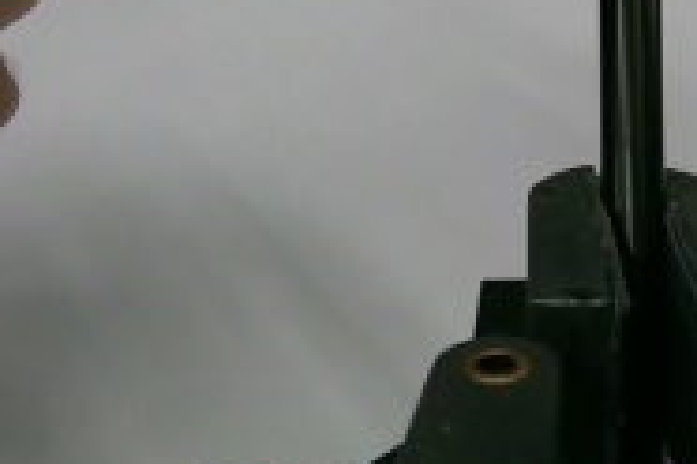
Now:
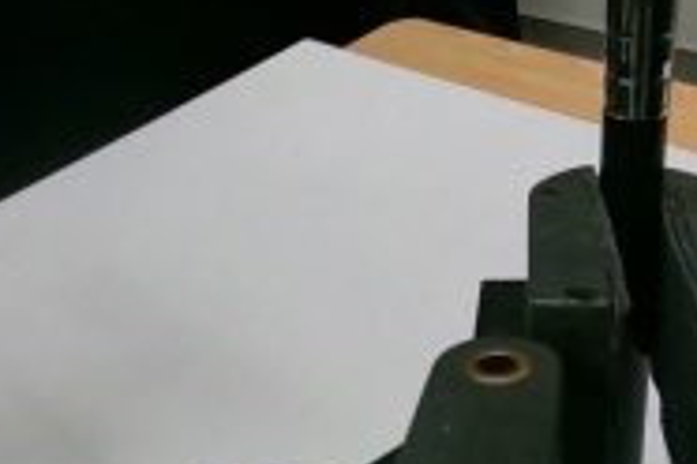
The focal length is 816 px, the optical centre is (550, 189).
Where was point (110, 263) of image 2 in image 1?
out of view
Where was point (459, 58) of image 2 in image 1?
out of view
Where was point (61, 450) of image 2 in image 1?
[332, 104]
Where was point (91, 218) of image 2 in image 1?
out of view
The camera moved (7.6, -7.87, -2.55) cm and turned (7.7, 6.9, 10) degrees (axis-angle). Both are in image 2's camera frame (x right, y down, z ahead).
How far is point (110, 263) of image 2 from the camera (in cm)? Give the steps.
Same point in image 1: out of view, so can't triangulate
Estimated depth ~ 42.4 cm
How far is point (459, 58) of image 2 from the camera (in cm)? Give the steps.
Same point in image 1: out of view, so can't triangulate
Estimated depth ~ 62.0 cm
